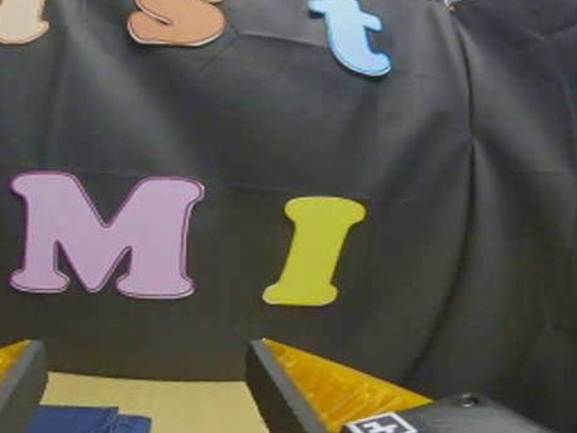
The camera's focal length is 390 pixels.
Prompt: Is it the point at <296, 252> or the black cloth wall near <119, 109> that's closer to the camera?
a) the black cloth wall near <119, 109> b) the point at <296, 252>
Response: a

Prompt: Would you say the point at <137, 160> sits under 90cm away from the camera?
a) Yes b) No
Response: a

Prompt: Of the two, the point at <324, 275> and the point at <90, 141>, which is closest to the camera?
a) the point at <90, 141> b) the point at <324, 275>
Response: a

